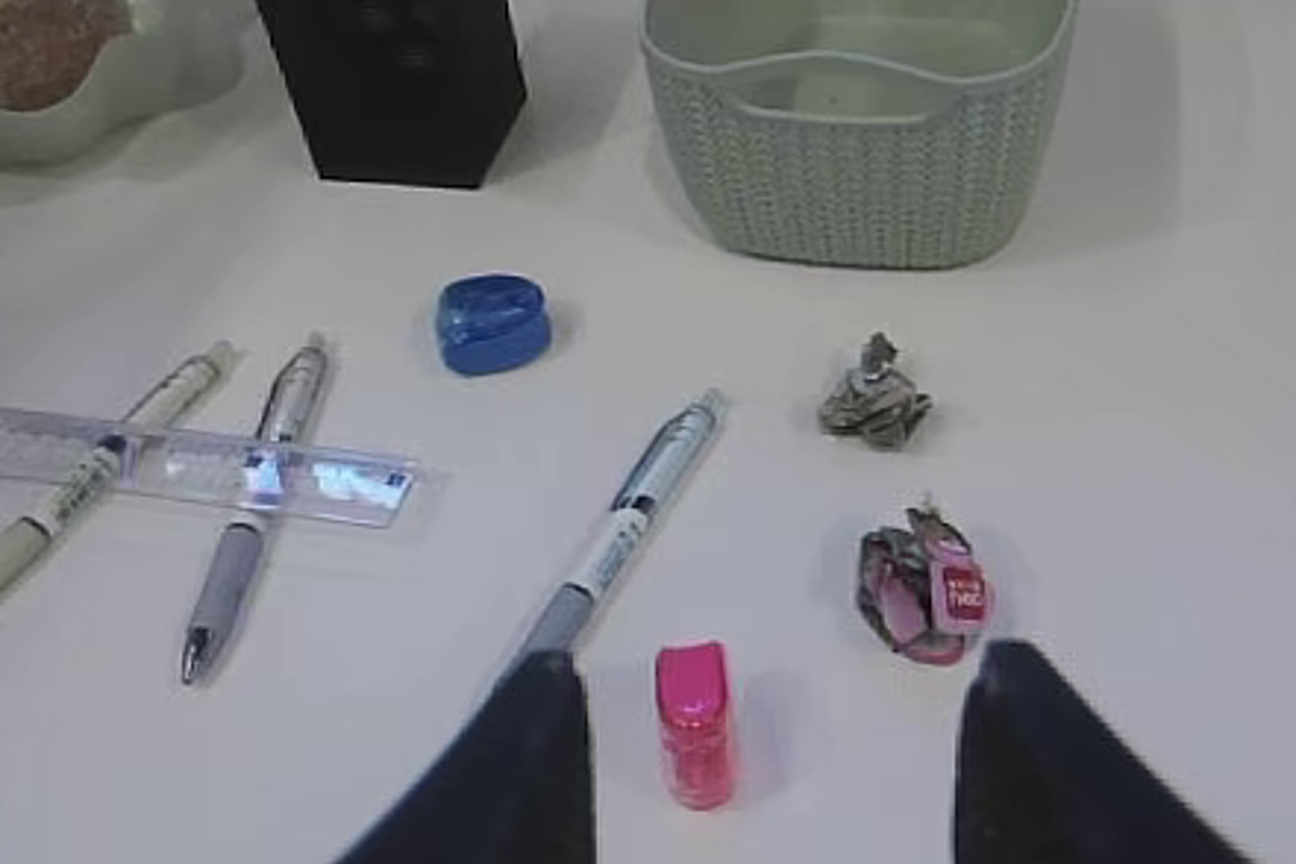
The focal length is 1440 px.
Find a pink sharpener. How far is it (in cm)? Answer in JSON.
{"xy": [697, 718], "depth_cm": 36.9}
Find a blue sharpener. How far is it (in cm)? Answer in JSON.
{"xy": [498, 318], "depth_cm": 51.0}
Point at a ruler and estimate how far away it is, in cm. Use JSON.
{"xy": [186, 462], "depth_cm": 48.5}
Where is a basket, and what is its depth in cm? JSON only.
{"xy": [859, 151], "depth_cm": 49.6}
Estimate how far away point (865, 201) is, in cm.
51.6
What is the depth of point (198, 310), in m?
0.556
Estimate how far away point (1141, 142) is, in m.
0.597
